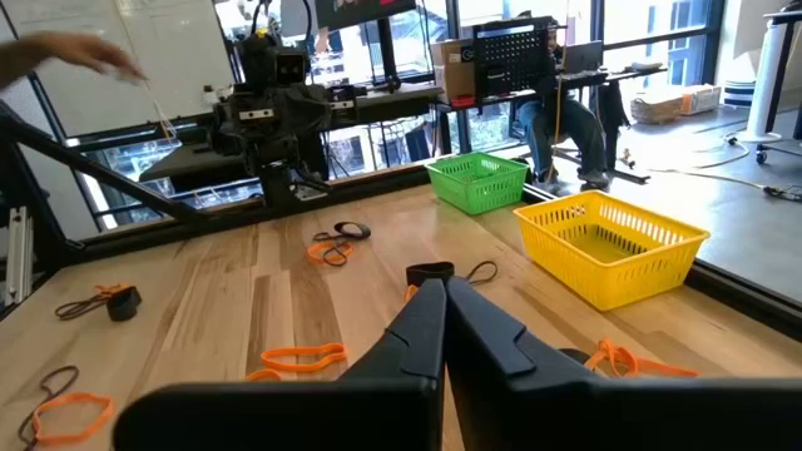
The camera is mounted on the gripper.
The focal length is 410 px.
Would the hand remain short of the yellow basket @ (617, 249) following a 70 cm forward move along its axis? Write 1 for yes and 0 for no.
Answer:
0
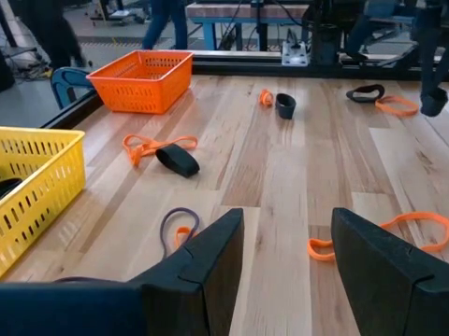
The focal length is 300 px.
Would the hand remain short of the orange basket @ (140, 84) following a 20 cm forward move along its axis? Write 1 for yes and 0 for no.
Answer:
1
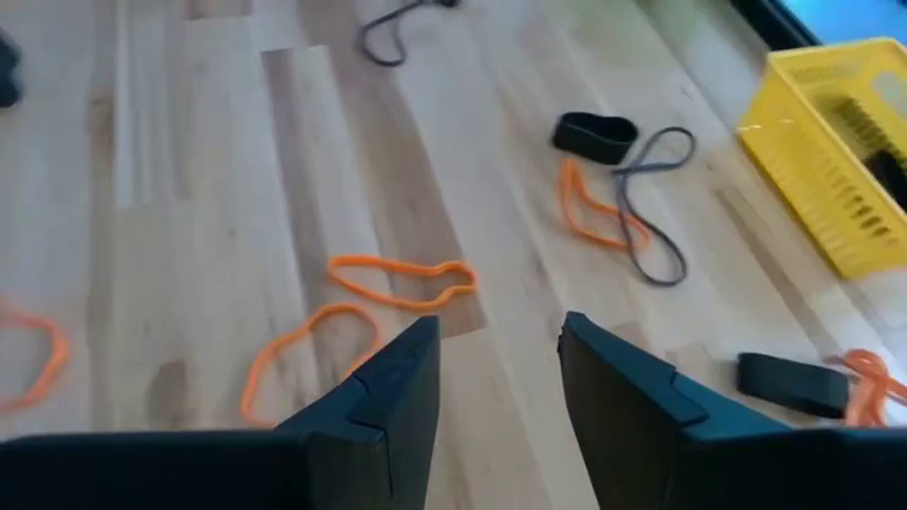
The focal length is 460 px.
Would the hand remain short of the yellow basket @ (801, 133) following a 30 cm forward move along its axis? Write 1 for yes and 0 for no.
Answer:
0
